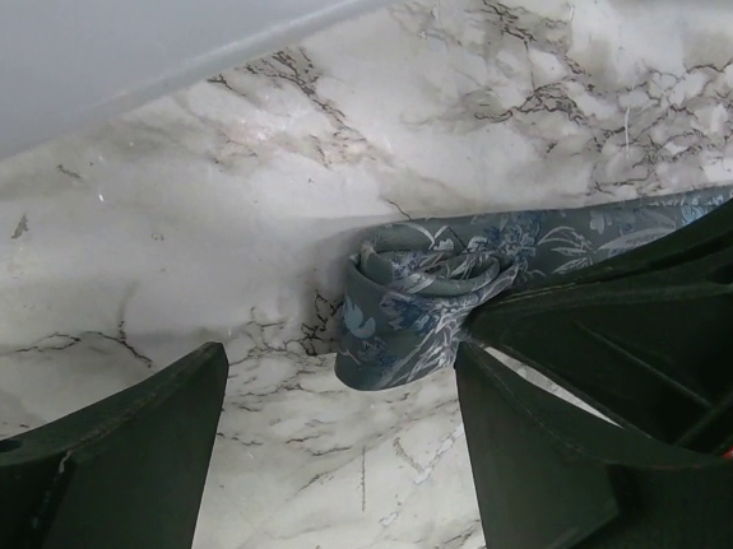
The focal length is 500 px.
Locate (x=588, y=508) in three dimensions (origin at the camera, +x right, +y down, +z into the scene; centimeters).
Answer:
(2.8, 3.0, 6.2)

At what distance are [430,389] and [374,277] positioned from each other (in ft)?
0.260

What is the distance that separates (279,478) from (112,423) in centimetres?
11.7

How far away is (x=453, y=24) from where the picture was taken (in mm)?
191

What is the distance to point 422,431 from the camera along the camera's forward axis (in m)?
0.223

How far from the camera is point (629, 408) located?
0.171 metres

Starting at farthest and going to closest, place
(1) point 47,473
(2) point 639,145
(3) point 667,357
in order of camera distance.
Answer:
(2) point 639,145, (3) point 667,357, (1) point 47,473

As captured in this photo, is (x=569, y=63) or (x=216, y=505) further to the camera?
(x=569, y=63)

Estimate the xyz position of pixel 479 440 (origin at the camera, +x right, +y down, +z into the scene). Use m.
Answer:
(0.027, 0.040, 0.119)

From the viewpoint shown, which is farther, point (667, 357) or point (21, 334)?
point (667, 357)

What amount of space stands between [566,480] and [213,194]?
5.08 inches

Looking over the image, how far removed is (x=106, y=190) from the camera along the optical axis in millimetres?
142

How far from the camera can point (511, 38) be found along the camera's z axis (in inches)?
8.15

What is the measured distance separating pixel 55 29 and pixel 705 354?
8.29 inches

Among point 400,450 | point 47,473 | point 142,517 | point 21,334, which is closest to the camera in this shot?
point 47,473

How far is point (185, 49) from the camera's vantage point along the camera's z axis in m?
0.146

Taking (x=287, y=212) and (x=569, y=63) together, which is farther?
(x=569, y=63)

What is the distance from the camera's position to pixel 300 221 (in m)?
0.174

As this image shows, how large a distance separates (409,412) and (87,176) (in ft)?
0.500

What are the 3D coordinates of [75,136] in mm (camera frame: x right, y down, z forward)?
(-79, -38, 136)

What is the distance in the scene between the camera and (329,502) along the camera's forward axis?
0.204 metres

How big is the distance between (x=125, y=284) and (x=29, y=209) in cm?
3.2

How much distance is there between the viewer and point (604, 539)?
5.9 centimetres
